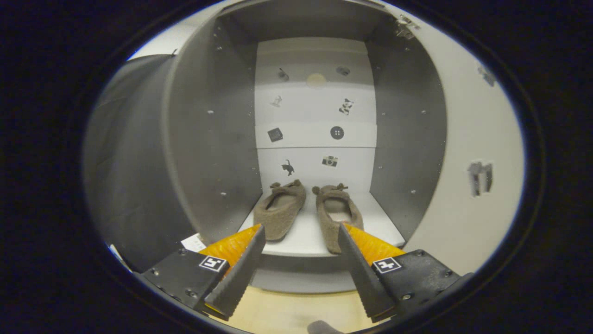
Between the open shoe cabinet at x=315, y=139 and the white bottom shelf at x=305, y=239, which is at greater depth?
the open shoe cabinet
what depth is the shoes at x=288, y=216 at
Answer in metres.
0.248 metres
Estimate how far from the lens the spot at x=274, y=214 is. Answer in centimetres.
23.7 centimetres
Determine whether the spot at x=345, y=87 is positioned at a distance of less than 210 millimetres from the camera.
no
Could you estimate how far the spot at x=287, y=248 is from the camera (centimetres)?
22.0 centimetres
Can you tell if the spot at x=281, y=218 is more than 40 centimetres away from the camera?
no
